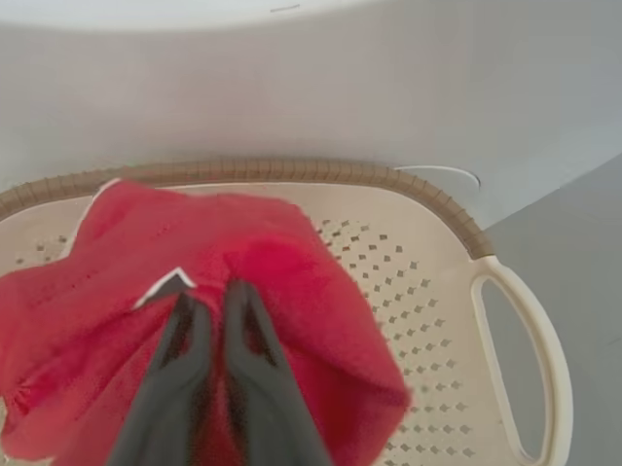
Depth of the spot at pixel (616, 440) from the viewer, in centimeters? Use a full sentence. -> The distance from the camera to the spot at pixel (616, 440) is 45.8 centimeters.
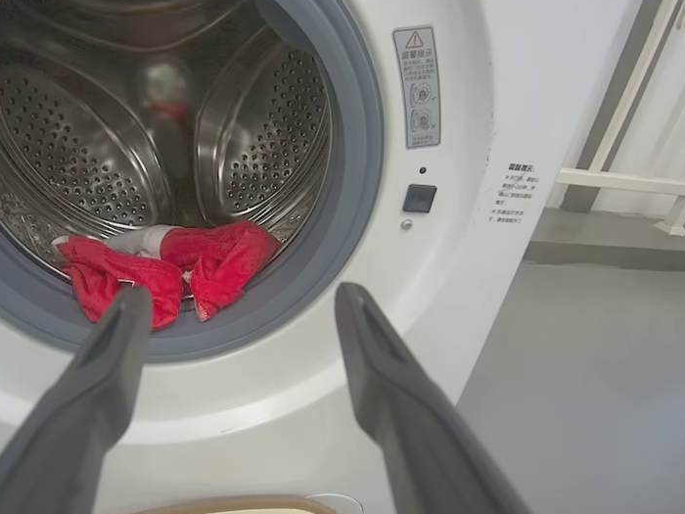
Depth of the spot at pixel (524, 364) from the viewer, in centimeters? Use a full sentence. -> The distance from the camera to the spot at pixel (524, 364) is 101.0 centimeters.
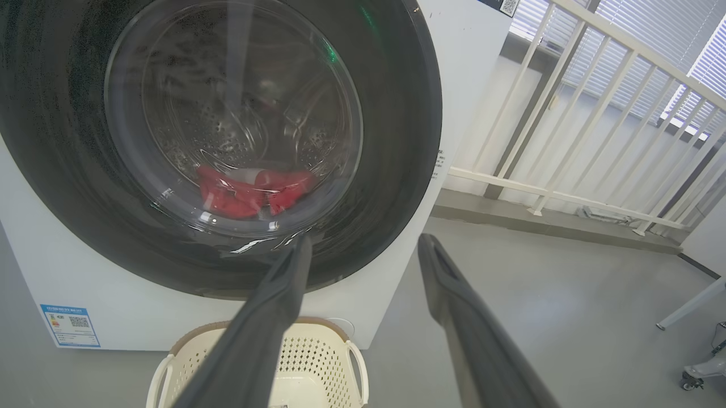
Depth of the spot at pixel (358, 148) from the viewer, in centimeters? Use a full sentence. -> The distance from the camera to the spot at pixel (358, 148) is 36.7 centimeters.
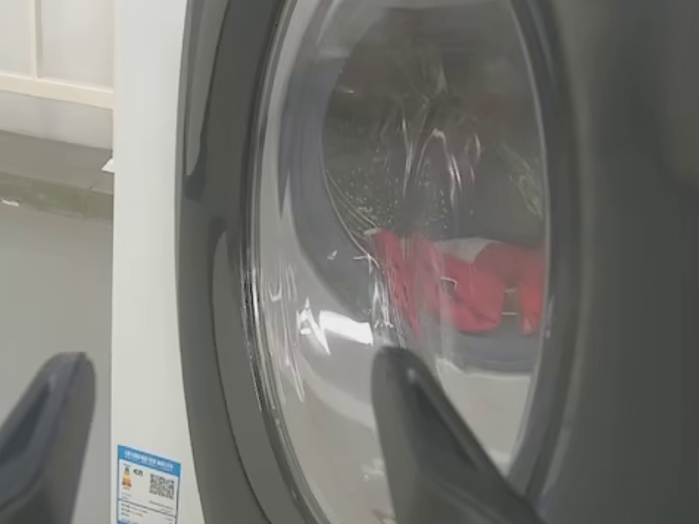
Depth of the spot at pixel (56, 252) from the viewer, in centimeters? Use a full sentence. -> The distance from the camera to the spot at pixel (56, 252) is 121.7 centimeters.
